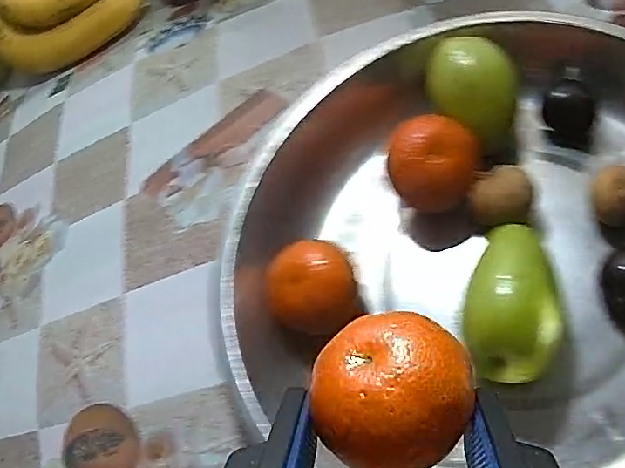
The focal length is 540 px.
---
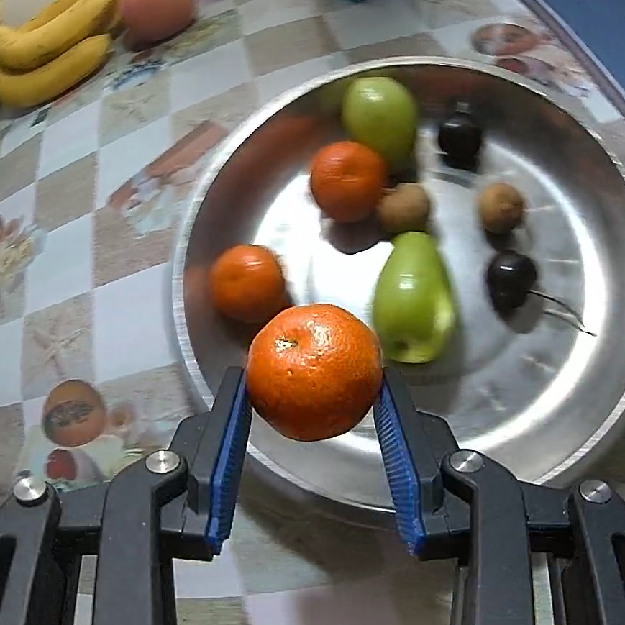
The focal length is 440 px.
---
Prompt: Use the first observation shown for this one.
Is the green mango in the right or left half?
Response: right

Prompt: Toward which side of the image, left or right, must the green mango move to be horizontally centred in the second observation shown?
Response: left

